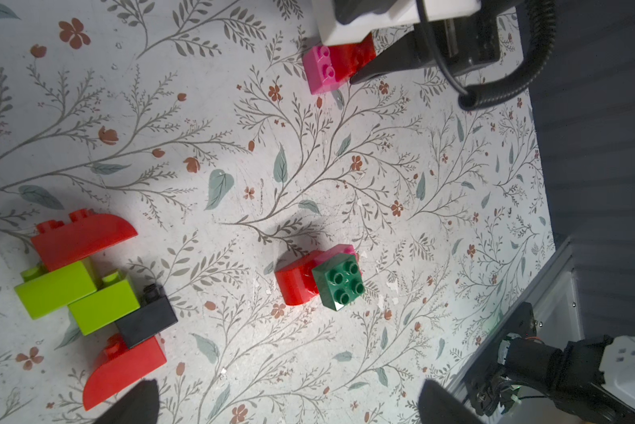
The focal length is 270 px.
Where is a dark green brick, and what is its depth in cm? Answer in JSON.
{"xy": [338, 275], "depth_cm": 20.5}
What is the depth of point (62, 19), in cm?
16.8
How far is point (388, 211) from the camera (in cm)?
30.7
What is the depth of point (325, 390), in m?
0.273
